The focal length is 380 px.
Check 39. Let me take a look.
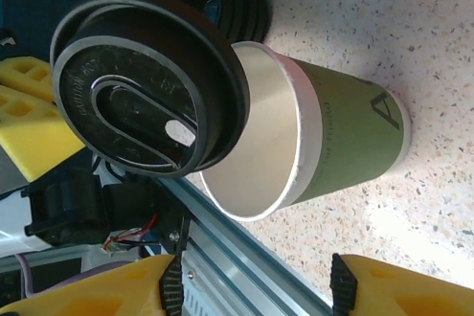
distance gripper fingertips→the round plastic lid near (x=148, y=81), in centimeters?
approx. 8.5 cm

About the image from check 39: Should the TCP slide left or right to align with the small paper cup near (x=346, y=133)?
right

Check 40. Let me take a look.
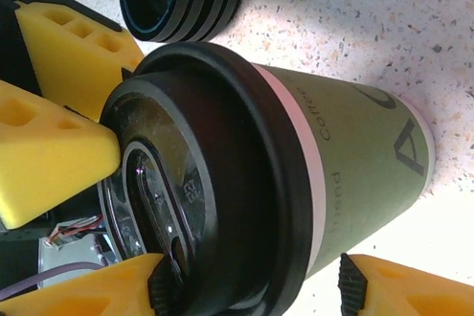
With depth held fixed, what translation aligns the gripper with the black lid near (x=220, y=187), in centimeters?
0.8 cm left, 2.6 cm up

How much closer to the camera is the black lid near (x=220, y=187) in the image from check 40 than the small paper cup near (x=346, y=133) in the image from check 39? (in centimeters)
9.3 cm

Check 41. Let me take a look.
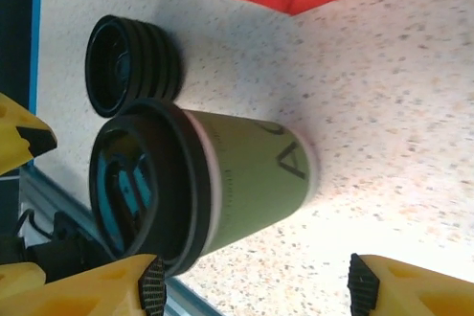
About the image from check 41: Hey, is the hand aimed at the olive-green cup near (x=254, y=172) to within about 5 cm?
yes

